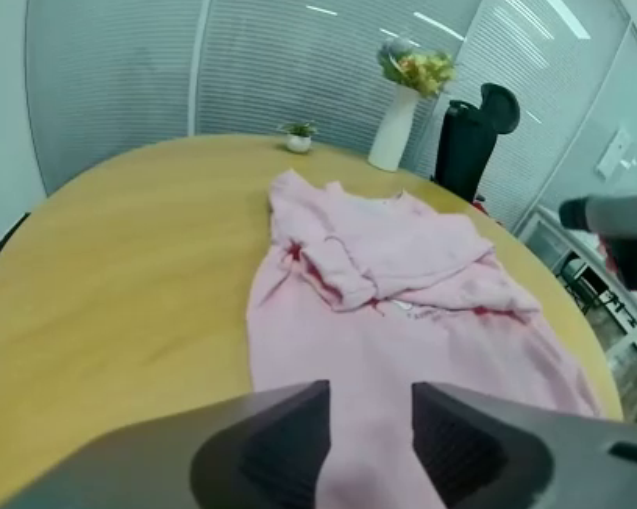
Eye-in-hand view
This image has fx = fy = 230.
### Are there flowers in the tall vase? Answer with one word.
Yes

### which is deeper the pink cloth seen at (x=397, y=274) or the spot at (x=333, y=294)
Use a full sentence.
In terms of distance to the camera, between the pink cloth seen at (x=397, y=274) and the spot at (x=333, y=294) the larger belongs to the pink cloth seen at (x=397, y=274).

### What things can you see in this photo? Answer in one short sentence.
A pink garment, a small potted plant, a white vase of flowers and a black container are on a yellowish table, with gripper parts also in view.

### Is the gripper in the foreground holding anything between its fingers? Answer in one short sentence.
No, its two fingers are open and do not appear to be gripping anything.

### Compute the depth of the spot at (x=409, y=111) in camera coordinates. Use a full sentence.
The distance between the camera and the spot at (x=409, y=111) comes out to 54.8 cm.

